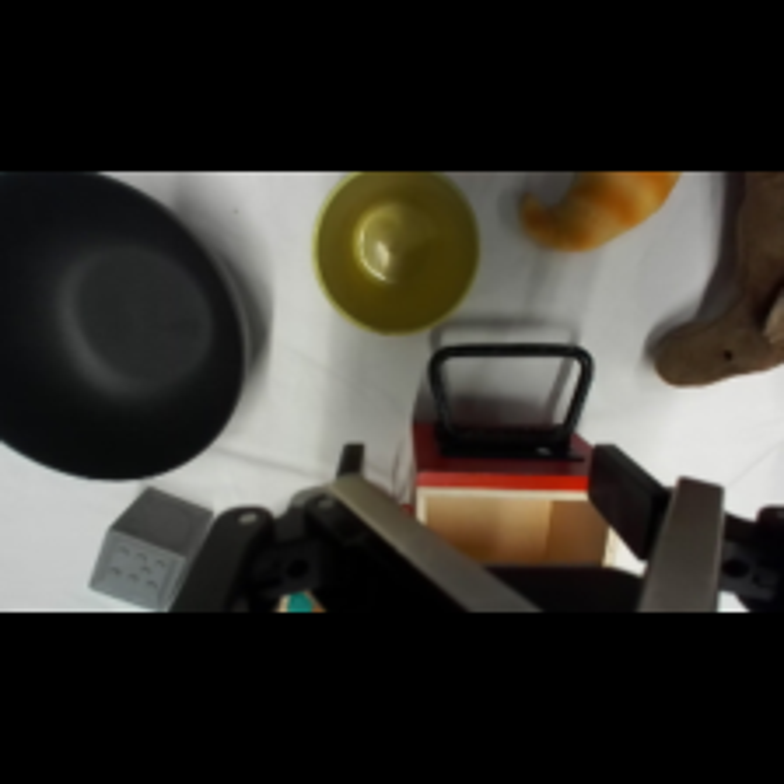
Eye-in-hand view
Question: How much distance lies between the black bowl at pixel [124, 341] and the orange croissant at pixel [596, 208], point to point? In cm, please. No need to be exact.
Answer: The segment joining the black bowl at pixel [124, 341] and the orange croissant at pixel [596, 208] has a length of 32 cm.

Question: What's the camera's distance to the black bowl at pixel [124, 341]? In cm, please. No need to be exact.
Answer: The camera sees the black bowl at pixel [124, 341] at a depth of 29 cm.

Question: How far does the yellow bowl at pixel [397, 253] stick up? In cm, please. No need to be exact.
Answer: The yellow bowl at pixel [397, 253] rises 7 cm from the table.

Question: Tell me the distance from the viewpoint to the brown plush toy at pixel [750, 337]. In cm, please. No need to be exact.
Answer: Looking through the camera, the brown plush toy at pixel [750, 337] is about 25 cm away.

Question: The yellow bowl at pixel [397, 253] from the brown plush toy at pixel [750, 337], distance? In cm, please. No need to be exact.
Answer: The distance separating the yellow bowl at pixel [397, 253] and the brown plush toy at pixel [750, 337] is roughly 22 cm.

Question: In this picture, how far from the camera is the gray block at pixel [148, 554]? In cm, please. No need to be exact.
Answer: The photo places the gray block at pixel [148, 554] at a depth of 30 cm.

